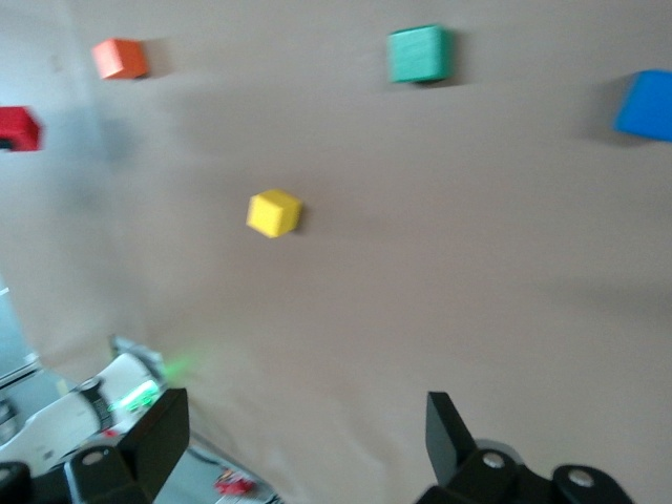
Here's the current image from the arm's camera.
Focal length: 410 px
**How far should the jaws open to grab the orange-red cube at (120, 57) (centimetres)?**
7.8 cm

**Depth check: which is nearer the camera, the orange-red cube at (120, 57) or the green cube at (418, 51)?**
The green cube

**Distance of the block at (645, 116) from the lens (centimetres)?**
33.1 cm

